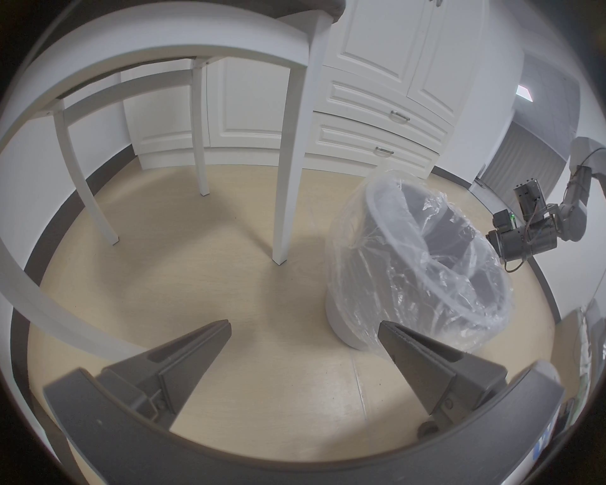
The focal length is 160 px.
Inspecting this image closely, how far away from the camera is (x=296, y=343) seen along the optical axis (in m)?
0.27

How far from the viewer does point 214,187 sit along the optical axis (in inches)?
20.88

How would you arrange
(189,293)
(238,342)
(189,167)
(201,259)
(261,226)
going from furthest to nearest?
(189,167) → (261,226) → (201,259) → (189,293) → (238,342)

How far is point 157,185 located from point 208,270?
497 mm

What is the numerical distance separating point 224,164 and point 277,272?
59.9 centimetres

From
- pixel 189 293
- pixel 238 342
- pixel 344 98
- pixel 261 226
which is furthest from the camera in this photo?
pixel 344 98

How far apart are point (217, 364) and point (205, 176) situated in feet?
1.66

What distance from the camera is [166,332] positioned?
0.734 ft

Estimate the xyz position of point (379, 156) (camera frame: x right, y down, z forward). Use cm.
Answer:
(38.3, -43.1, 71.2)

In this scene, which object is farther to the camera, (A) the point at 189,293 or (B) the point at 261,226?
(B) the point at 261,226

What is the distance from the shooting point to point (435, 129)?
23.06 inches

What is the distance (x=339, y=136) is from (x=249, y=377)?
836mm

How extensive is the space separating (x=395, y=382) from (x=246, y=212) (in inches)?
22.01

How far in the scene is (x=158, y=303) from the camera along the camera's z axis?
25.2 centimetres

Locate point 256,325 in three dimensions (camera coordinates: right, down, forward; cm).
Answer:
(-8.6, 15.0, 27.4)

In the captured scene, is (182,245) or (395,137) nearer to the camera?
(182,245)

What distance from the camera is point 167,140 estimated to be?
49.8 cm

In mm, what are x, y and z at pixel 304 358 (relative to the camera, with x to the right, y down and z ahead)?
(2, 202, 248)

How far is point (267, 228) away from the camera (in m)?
0.44

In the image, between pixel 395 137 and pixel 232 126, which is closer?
pixel 232 126

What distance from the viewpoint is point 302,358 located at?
0.813ft

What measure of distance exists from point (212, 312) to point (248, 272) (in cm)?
11.2

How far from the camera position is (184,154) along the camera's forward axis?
22.56 inches
